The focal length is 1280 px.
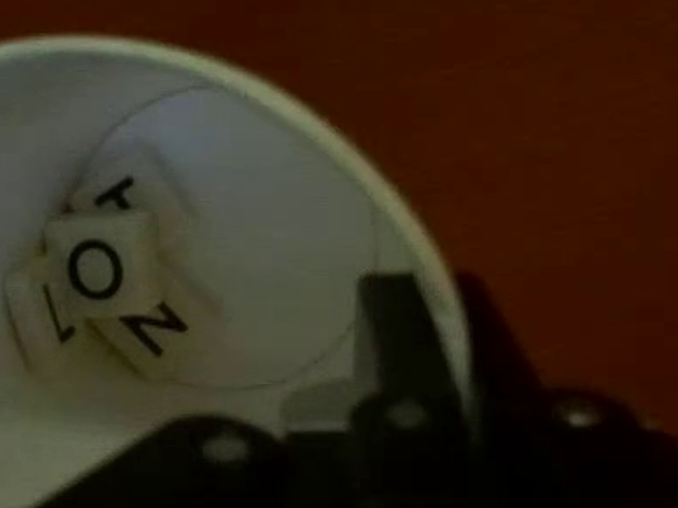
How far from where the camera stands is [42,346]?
194 millimetres

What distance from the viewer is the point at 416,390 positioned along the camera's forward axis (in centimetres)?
13.7

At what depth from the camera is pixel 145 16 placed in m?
0.308

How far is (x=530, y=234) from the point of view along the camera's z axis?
31.4cm

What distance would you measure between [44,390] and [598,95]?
0.543ft

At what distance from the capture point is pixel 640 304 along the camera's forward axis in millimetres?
317

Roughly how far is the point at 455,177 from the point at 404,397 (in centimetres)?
18.3

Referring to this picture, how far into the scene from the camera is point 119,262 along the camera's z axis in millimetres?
193

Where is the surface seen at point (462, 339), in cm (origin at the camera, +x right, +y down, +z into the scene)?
(1.4, 1.0, 15.3)

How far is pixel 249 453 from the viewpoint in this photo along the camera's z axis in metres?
0.120

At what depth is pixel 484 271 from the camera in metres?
0.317

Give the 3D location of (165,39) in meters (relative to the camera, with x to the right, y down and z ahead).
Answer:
(-0.043, -0.053, 0.308)

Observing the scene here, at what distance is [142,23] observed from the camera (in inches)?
12.12

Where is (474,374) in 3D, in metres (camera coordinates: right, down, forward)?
(0.015, 0.013, 0.147)
